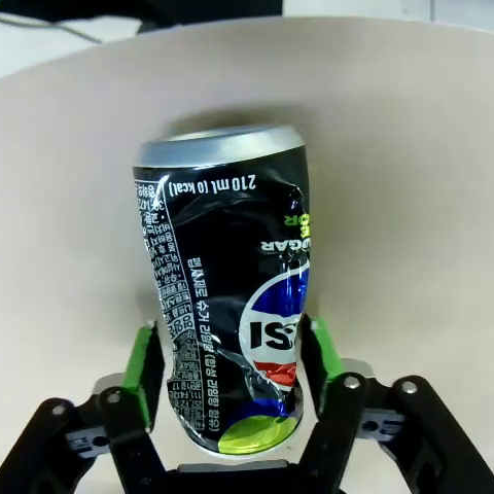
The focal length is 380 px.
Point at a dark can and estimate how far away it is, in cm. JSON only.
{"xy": [222, 192], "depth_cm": 9.7}
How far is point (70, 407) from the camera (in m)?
0.101
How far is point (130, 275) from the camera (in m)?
0.159
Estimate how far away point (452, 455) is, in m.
0.069
